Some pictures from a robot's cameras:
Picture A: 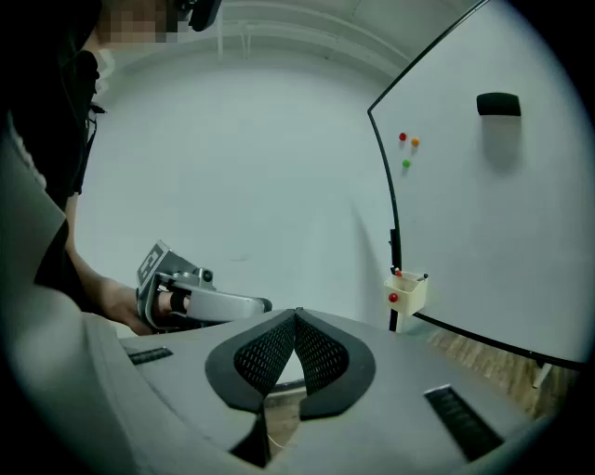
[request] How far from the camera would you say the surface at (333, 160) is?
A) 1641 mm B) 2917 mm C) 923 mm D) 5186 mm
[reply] C
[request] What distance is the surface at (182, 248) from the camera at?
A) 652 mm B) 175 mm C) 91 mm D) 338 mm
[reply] A
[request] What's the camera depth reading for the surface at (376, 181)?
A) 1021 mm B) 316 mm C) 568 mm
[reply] A
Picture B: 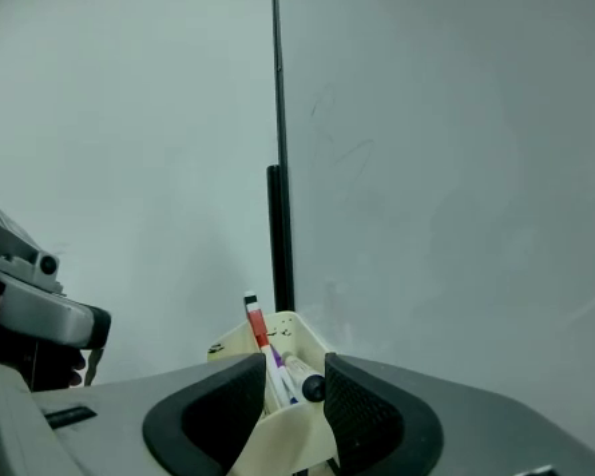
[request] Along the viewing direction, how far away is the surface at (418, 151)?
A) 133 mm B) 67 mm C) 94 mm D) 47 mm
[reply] B
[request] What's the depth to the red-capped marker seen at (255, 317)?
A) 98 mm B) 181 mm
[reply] B
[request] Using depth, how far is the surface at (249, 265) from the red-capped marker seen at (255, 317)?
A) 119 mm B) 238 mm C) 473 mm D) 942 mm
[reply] C
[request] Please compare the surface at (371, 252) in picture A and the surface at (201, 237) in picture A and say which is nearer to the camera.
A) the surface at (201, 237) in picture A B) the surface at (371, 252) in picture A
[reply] A
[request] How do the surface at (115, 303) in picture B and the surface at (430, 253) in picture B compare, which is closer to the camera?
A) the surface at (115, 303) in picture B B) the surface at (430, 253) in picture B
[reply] B
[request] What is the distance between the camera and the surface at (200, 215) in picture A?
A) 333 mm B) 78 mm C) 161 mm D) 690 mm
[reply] D
